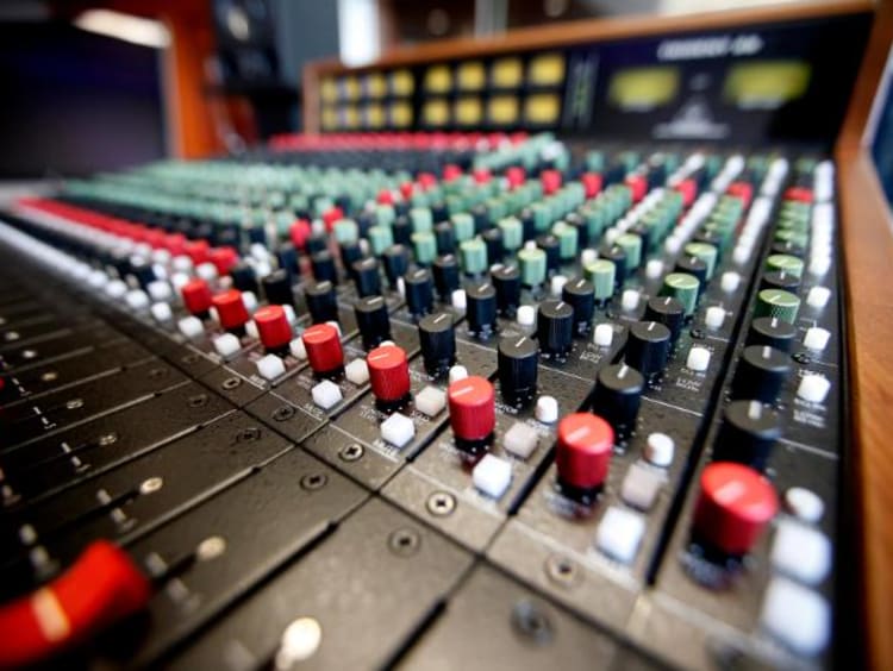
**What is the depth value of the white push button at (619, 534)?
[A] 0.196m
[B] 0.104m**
[B]

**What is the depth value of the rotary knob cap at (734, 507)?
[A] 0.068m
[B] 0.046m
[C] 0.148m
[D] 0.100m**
[D]

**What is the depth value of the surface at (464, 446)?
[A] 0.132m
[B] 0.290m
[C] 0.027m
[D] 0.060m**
[A]

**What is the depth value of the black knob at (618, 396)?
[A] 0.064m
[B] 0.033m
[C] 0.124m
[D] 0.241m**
[C]

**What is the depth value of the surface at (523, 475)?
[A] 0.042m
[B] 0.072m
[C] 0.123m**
[C]

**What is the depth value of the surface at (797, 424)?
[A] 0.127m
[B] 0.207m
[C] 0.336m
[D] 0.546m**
[A]

